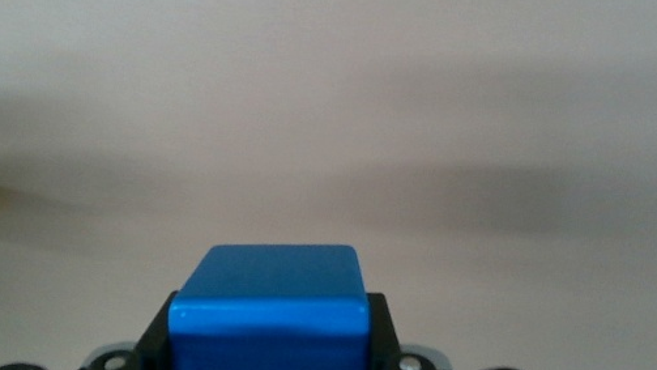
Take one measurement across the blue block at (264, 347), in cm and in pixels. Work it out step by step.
Real size ≈ 4.9 cm
Endpoints: (171, 347), (367, 347)
Size in pixels = 367 − 171 = 196 px
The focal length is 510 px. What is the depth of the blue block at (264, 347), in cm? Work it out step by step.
Distance from the camera = focal length × real size ÷ size in pixels = 510 × 4.9 ÷ 196 = 12.8 cm
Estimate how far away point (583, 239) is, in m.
0.398
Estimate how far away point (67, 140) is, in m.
0.426
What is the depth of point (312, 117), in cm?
39.7
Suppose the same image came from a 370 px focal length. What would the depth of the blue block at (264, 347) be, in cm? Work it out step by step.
Distance from the camera = focal length × real size ÷ size in pixels = 370 × 4.9 ÷ 196 = 9.3 cm
